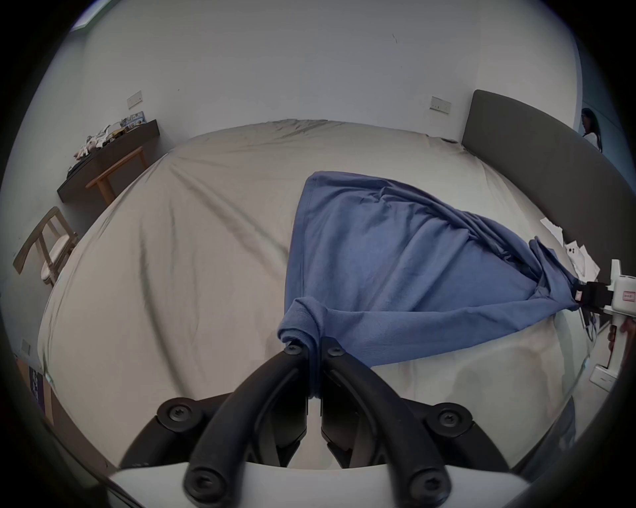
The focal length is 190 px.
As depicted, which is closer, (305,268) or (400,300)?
(400,300)

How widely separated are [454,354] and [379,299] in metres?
0.125

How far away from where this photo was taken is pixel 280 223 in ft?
0.991

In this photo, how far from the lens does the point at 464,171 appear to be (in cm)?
56.9

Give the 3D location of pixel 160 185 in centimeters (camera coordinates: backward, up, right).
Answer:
(-44.4, 22.7, -51.4)

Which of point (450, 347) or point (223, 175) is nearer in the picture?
point (450, 347)

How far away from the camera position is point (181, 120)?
848 millimetres

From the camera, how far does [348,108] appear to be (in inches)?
36.70

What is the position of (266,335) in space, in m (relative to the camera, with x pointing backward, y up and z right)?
(-0.182, -0.085, -0.055)

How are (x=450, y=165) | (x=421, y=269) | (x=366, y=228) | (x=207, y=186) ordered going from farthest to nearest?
(x=450, y=165)
(x=207, y=186)
(x=366, y=228)
(x=421, y=269)

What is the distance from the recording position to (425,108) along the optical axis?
87.8 cm

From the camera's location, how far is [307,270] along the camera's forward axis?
0.732 feet

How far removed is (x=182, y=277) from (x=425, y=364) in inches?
13.08

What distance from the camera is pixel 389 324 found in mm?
162

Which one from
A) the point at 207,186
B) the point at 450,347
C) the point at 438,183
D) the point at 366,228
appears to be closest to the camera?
the point at 450,347

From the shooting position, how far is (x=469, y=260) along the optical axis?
237 millimetres

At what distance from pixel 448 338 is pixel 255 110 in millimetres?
1354

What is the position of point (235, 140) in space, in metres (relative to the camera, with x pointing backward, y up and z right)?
(-0.715, 0.534, -0.387)

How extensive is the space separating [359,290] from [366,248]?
0.067 metres

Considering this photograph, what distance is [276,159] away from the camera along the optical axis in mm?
503

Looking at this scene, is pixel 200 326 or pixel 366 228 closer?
pixel 200 326

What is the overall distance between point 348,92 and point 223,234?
1.161 meters

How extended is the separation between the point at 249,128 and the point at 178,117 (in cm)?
61.4
